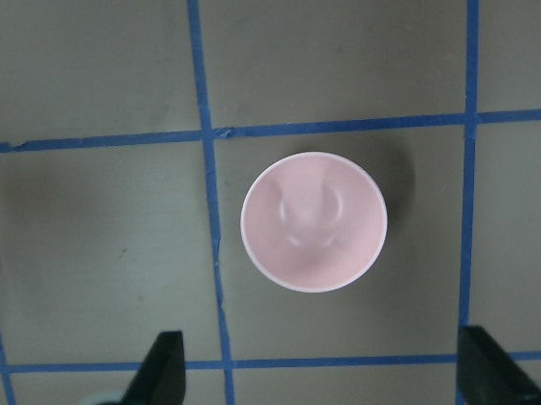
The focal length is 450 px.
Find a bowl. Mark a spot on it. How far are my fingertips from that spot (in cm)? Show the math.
Where the fingertips would meet: pixel (318, 339), depth: about 16.0 cm
Bowl: pixel (314, 224), depth: about 41.9 cm
Ahead = object depth - fingertip depth = 41.9 - 16.0 = 25.9 cm
Right of the fingertips: about 1.6 cm
Down from the fingertips: about -1.4 cm
Distance = sqrt(ahead^2 + right^2 + down^2) = sqrt(25.9^2 + 1.6^2 + (-1.4)^2) = 26.0 cm
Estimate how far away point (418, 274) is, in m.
0.429
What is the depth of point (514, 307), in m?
0.430
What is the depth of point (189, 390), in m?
0.470
